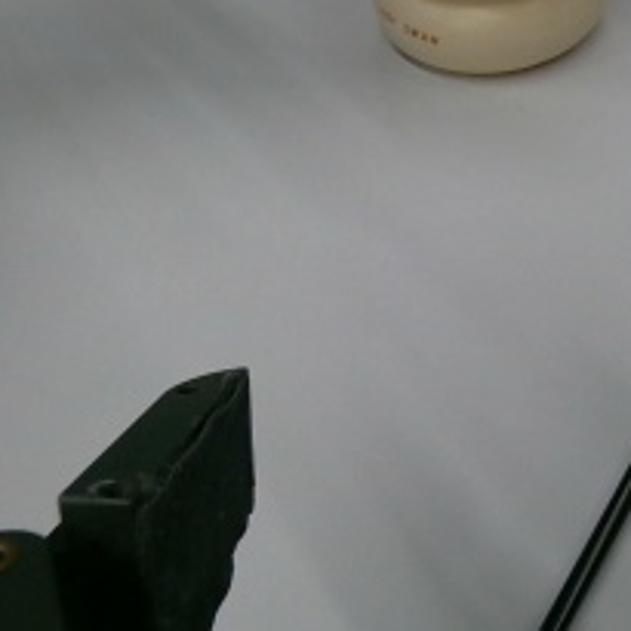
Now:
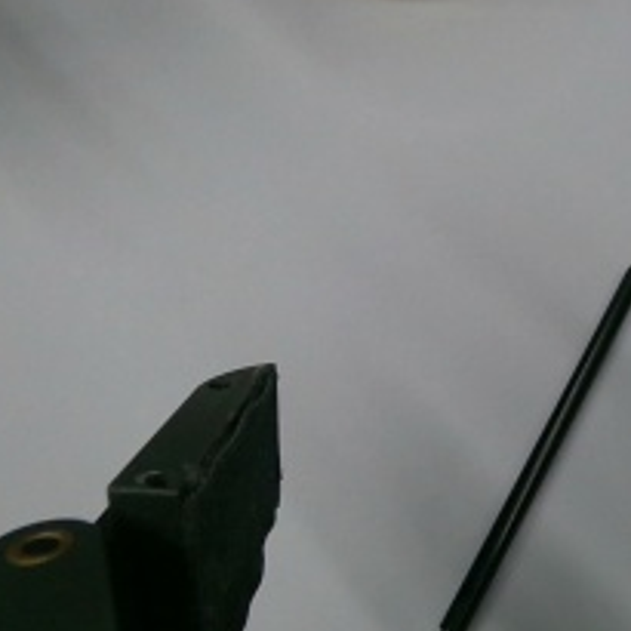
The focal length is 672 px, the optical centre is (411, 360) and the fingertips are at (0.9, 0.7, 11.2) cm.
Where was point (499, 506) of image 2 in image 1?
[566, 574]
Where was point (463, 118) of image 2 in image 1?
[532, 198]
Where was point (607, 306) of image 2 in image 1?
out of view
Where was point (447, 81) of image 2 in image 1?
[518, 163]
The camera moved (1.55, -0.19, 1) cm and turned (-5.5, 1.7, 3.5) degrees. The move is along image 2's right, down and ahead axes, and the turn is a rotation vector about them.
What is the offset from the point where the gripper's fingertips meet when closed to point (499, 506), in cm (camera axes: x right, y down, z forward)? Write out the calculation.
In image 1: (566, 574)
Lens distortion: small
With the camera's turn undone = (566, 574) rotated by (5.5, -1.7, -3.5) degrees = (552, 495)
Shift in x = 552 - 499 = 53 px
Pixels from centre = 552 - 411 = 141 px
Depth = (focal length * move right - pixels from centre * move ahead) / shift = (672 * 1.55 - 141 * 1) / 53 = (1041.6 - 141) / 53 = 900.6 / 53 = 17.0 cm
Right of the camera = (x - centre x) * depth / focal length = (499 - 411) * 17.0 / 672 = 2.2 cm
Down from the camera = (y - centre y) * depth / focal length = (506 - 360) * 17.0 / 672 = 3.7 cm
Offset = (right, down, depth) - fingertips = (2.2, 3.7, 17.0) - (0.9, 0.7, 11.2) = (1.3, 3.0, 5.8) cm
Is that point where the fingertips would close? no
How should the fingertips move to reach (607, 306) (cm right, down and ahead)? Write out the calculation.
In image 1: out of view, so can't triangulate
Estimated depth ~ 18.8 cm
Right of the camera = (x - centre x) * depth / focal length = (607 - 411) * 18.8 / 672 = 5.5 cm
Down from the camera = (y - centre y) * depth / focal length = (306 - 360) * 18.8 / 672 = -1.5 cm
Offset = (right, down, depth) - fingertips = (5.5, -1.5, 18.8) - (0.9, 0.7, 11.2) = (4.6, -2.2, 7.6) cm
Is that point where the fingertips would close? no
